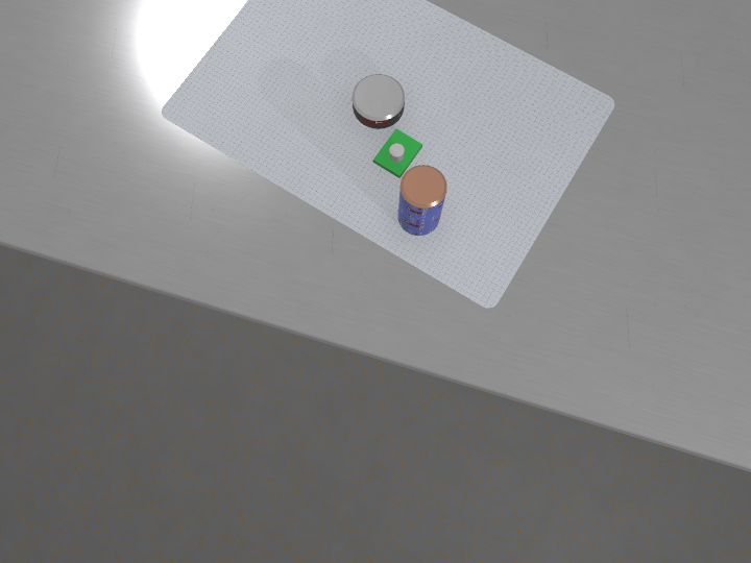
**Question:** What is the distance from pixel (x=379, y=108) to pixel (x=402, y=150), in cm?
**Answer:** 7.9 centimeters.

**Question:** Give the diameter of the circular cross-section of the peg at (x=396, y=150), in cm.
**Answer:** 2.3 centimeters.

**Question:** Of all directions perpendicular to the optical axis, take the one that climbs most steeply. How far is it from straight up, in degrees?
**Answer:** 74°.

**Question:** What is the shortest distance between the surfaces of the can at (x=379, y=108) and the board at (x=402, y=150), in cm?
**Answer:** 1.0 centimeters.

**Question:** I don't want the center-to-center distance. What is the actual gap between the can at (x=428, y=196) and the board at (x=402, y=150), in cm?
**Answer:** 3.9 centimeters.

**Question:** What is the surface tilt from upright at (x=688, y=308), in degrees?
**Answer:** 90°.

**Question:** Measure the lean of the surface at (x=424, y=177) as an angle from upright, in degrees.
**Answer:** 90°.

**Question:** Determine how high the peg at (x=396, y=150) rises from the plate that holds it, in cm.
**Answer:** 1.8 centimeters.

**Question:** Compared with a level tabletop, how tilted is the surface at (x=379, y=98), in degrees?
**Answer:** 0°.

